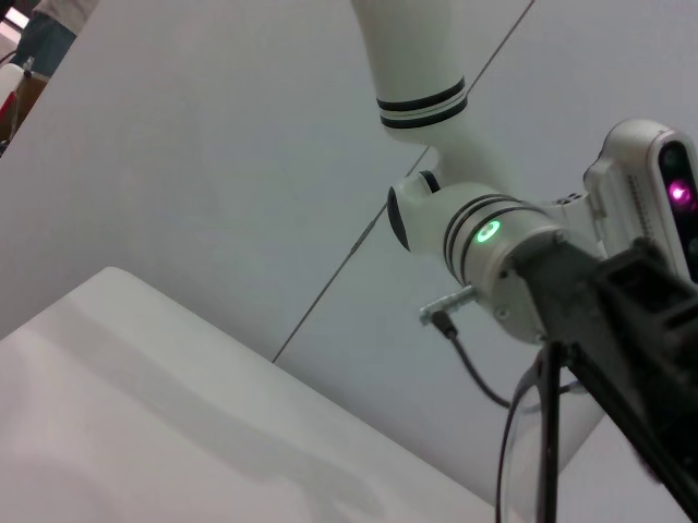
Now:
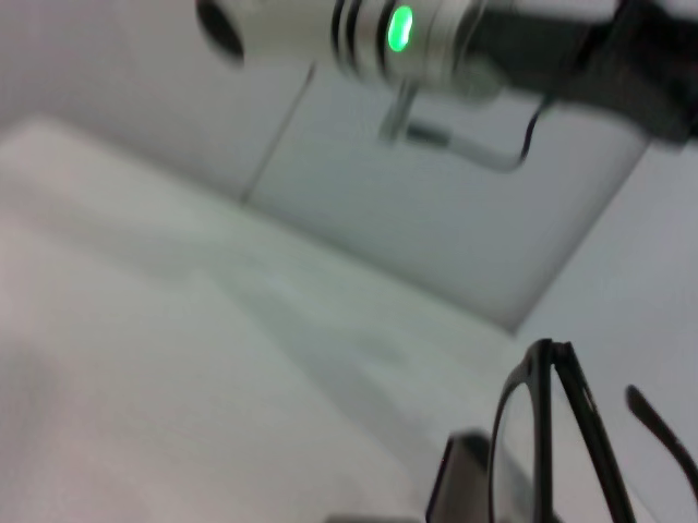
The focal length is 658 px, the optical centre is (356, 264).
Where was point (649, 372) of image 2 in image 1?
out of view
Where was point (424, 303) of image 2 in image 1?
[436, 469]
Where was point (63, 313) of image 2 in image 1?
[131, 443]
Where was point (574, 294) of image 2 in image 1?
[581, 479]
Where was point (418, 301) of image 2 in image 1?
[430, 466]
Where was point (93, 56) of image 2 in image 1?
[172, 210]
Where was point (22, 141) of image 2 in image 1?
[102, 278]
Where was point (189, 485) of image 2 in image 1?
out of view
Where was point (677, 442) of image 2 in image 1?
out of view
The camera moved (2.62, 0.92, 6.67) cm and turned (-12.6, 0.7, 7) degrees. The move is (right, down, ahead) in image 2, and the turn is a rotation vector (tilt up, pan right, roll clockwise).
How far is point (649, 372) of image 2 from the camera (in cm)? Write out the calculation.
Match in image 1: out of view, so can't triangulate
Estimated depth ≈ 64.1 cm
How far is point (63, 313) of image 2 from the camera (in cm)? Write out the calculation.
Match in image 1: (131, 443)
Lens distortion: small
Corrected for the turn = (131, 443) rotated by (12.6, -0.7, -7) degrees = (145, 320)
Parallax in x = 145 − 63 = 82 px
Pixels from centre = 145 − 356 = -211 px
Depth = (focal length × move right − pixels from centre × move ahead) / parallax = (658 × 2.62 − (-211) × 6.67) / 82 = (1723.96 − (-1407.37)) / 82 = 3131.33 / 82 = 38.2 cm
